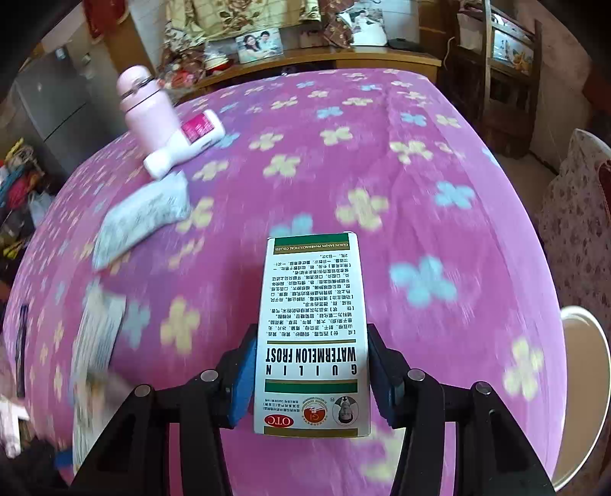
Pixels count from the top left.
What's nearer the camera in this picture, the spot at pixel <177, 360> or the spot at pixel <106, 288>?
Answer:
the spot at pixel <177, 360>
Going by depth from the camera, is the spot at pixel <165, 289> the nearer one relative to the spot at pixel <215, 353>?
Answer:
no
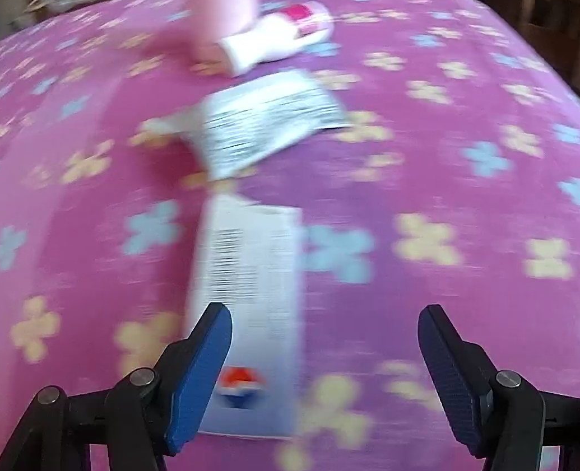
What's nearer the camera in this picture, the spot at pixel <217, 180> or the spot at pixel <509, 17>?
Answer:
the spot at pixel <217, 180>
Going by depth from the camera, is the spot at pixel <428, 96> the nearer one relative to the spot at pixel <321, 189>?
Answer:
no
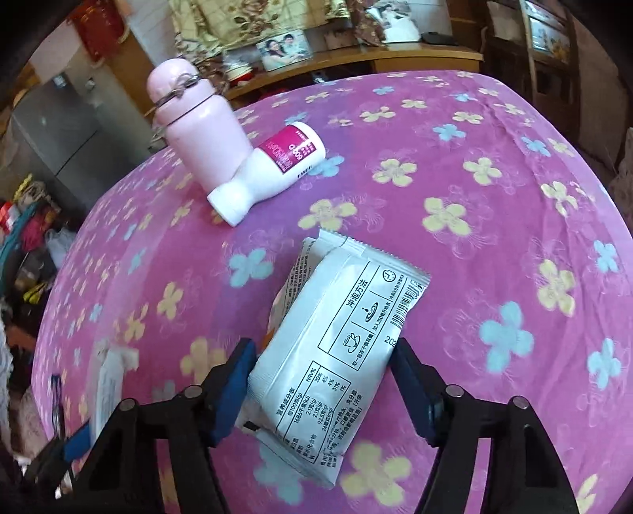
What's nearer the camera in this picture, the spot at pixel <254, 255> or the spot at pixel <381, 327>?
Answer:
the spot at pixel <381, 327>
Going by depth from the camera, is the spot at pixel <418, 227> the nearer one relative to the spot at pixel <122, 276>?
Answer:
yes
